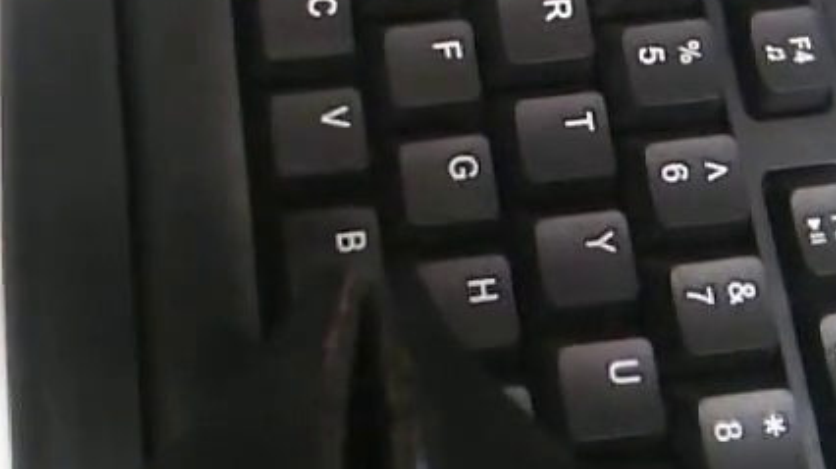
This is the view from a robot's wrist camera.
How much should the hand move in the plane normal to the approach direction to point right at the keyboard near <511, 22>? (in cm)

right 2.4 centimetres and up 3.5 centimetres

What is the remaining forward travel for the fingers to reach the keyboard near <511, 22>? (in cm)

4.8 centimetres

